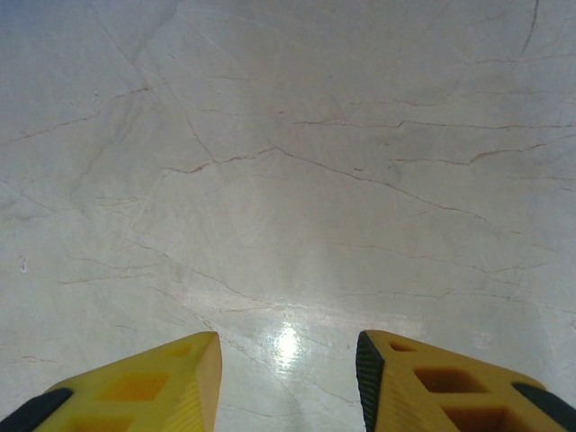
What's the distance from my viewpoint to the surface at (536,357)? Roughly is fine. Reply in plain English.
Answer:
The camera is separated from the surface at (536,357) by 160 mm.
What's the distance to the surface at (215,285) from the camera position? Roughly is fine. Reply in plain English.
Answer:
From where the picture was taken, the surface at (215,285) is about 204 mm away.
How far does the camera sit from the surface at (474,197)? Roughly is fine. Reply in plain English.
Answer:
The distance from the camera to the surface at (474,197) comes out to 157 mm.
